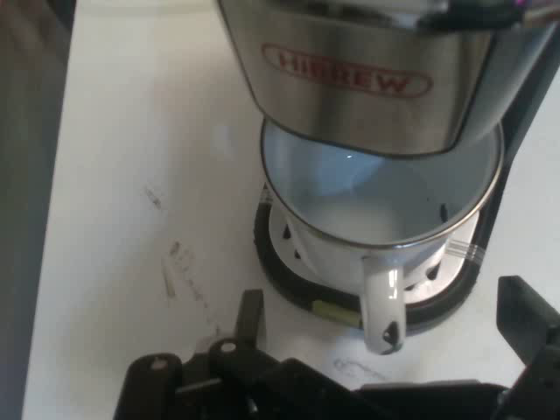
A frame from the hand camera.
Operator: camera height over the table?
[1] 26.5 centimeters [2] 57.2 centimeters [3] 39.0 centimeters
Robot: [1] 26.5 centimeters
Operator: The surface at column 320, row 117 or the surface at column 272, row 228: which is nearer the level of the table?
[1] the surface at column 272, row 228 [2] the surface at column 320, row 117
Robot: [1] the surface at column 272, row 228
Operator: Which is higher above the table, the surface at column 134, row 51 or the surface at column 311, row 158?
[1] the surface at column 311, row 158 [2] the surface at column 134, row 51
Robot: [1] the surface at column 311, row 158
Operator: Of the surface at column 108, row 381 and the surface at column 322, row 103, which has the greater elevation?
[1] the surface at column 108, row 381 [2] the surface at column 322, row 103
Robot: [2] the surface at column 322, row 103
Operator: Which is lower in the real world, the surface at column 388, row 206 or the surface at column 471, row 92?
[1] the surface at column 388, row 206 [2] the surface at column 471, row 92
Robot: [1] the surface at column 388, row 206
